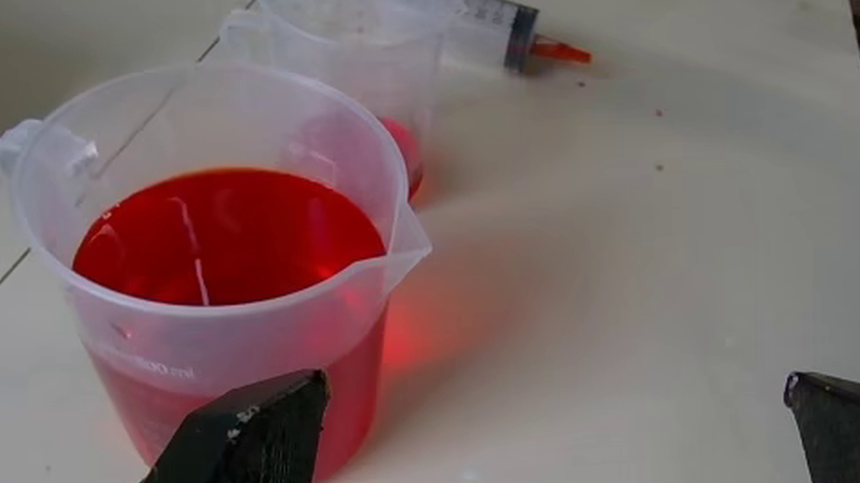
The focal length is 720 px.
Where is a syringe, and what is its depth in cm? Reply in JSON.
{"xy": [495, 33], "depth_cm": 39.0}
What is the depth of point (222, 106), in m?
0.22
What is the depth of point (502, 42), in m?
0.39
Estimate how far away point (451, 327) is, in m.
0.29
